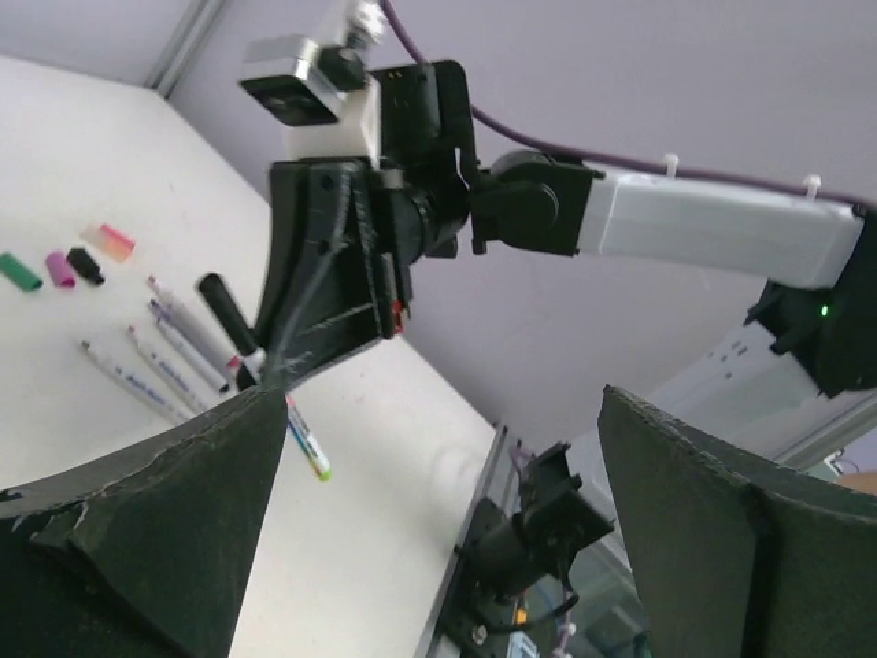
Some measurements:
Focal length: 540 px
Query: Along the line the hand is pointing, how far ahead of the fingertips does the pink cap @ 56,261 lie? Measure in cm. Leave out the unit.
Result: 22.2
Query: Please say if the pink cap @ 56,261 is on the left or right of the tool.
Result: left
